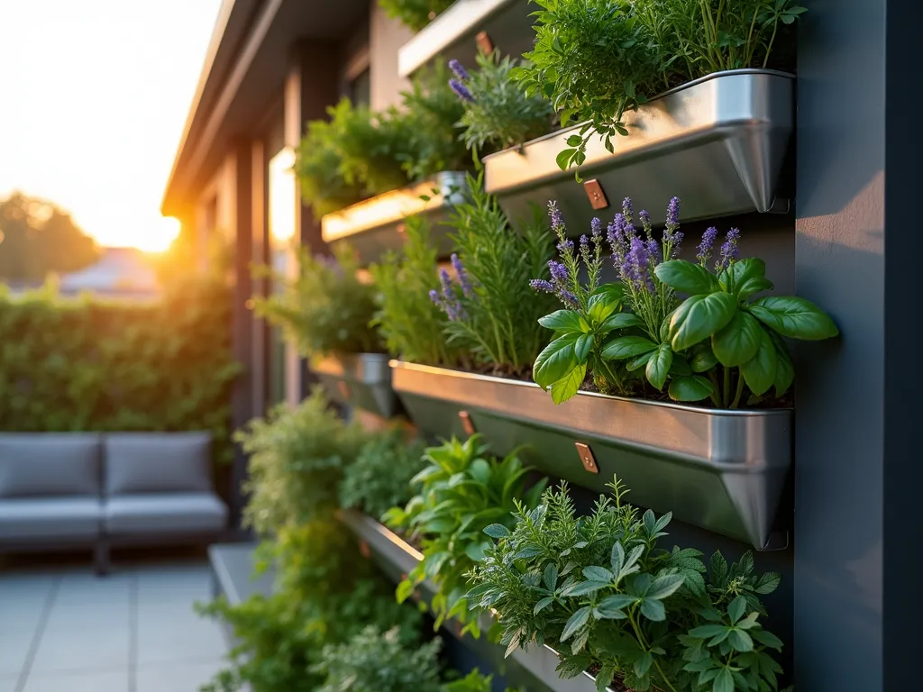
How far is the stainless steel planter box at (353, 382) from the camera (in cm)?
291.0
